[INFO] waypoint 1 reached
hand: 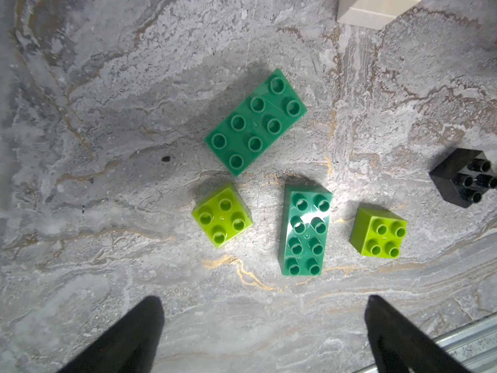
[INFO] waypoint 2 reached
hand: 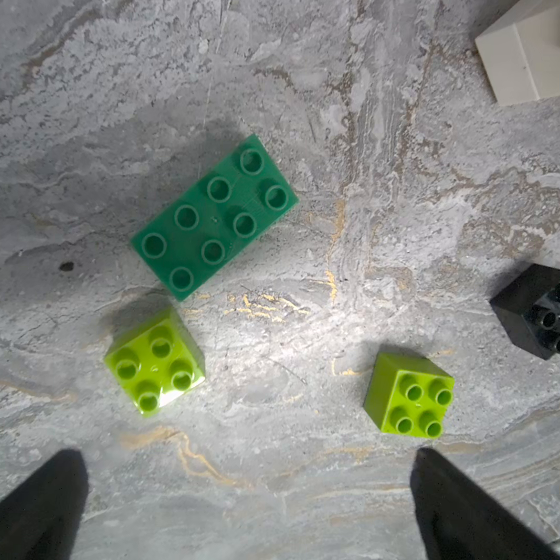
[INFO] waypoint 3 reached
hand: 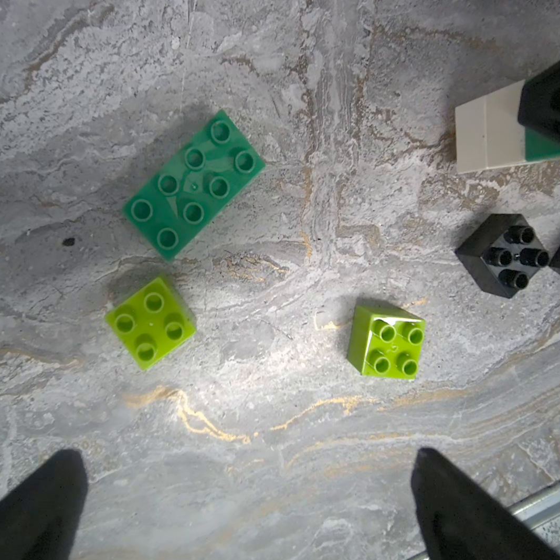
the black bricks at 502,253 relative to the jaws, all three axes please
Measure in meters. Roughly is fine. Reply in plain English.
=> Roughly 0.13 m to the right, 0.01 m up and 0.11 m forward.
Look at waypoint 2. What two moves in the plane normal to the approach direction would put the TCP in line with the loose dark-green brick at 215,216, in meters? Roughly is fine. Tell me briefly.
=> That's 0.01 m to the left and 0.05 m up.
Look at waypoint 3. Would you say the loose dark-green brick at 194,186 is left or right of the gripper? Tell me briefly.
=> From what I can see, left.
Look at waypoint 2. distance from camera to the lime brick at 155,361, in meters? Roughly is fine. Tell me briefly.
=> Approximately 0.14 m.
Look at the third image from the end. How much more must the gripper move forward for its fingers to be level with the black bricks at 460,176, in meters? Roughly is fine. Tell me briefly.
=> About 0.09 m along the axis.
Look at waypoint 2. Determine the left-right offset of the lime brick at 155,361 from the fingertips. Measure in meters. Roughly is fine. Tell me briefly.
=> 0.04 m to the left.
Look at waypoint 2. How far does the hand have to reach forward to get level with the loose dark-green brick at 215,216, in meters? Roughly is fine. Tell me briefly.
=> 0.07 m from the fingertips.
